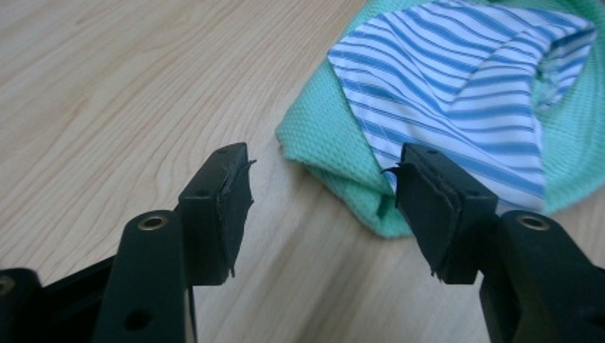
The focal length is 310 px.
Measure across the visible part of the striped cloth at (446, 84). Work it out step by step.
Physical size ~ 8.9 cm
Edge pixels: (331, 48), (532, 111)
Apparent size = sqrt((532 - 331)**2 + (111 - 48)**2) = 211 px
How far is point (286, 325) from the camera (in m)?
0.11
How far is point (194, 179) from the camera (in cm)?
8.2
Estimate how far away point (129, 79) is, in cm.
18.0
